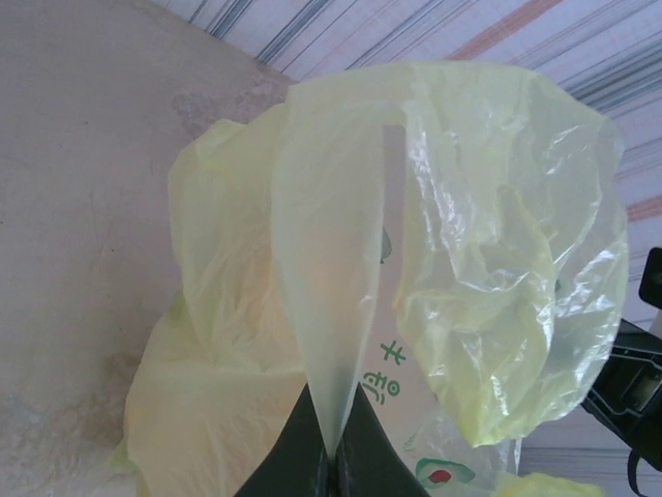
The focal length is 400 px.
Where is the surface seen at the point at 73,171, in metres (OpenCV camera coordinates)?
(-0.244, -0.072, 0.386)

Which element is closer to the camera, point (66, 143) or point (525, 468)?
point (66, 143)

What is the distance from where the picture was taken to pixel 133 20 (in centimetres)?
48.9

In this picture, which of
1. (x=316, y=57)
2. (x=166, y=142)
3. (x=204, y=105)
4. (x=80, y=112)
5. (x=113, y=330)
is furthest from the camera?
(x=316, y=57)

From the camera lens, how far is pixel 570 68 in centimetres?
75.4

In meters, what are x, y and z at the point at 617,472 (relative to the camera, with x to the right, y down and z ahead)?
(0.517, 0.404, 0.712)

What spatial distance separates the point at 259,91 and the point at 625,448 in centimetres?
87.2

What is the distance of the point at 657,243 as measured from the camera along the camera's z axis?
706 millimetres

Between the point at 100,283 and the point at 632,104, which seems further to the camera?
the point at 632,104

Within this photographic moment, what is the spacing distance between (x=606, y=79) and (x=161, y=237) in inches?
34.04

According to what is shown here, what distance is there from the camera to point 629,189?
0.74m

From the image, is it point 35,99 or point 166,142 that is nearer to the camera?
point 35,99

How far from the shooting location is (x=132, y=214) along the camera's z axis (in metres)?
0.41

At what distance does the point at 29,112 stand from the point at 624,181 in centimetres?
91.8

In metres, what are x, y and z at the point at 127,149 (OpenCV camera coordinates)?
(-0.215, -0.104, 0.433)

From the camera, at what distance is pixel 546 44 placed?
685mm

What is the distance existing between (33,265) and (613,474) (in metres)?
0.94

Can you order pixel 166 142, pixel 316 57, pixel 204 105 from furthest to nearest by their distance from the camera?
pixel 316 57
pixel 204 105
pixel 166 142

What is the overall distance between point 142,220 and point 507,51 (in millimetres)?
651

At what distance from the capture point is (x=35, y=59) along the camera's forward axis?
0.39 m

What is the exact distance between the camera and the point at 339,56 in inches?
25.74

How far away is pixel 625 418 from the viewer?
24.7cm

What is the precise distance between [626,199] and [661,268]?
58.6cm
